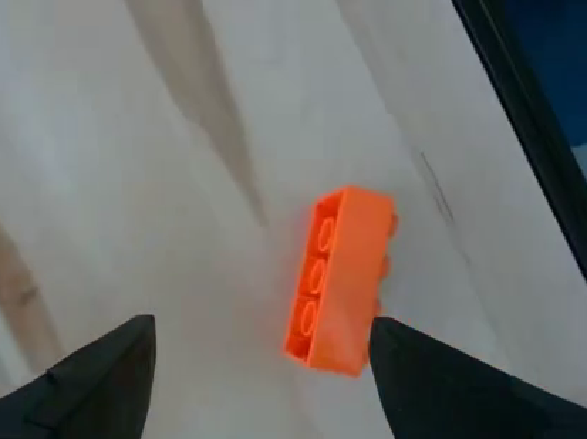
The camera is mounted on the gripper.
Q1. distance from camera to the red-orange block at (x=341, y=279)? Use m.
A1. 0.153 m

